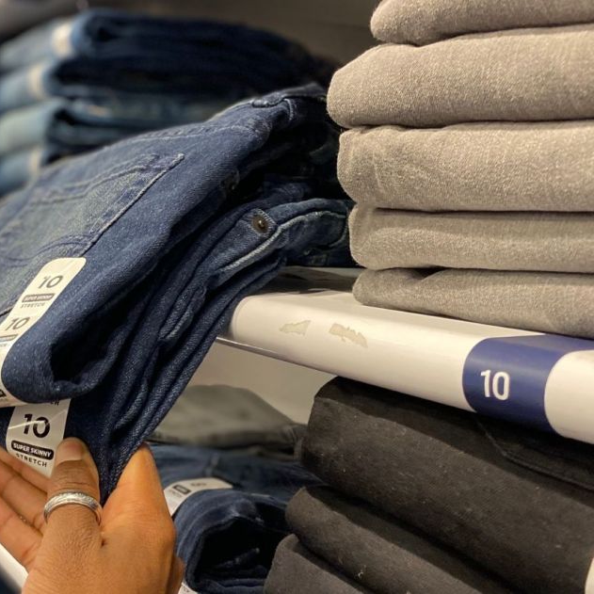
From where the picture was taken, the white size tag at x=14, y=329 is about 54.3 centimeters away.
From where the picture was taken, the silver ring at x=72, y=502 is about 53.8 centimeters away.
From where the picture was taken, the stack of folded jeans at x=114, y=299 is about 54.3 centimeters away.
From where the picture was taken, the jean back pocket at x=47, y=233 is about 62.9 centimeters away.
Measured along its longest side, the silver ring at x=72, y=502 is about 2.3 centimeters.
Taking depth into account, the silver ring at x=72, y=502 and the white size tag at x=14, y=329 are 7.5 centimeters apart.
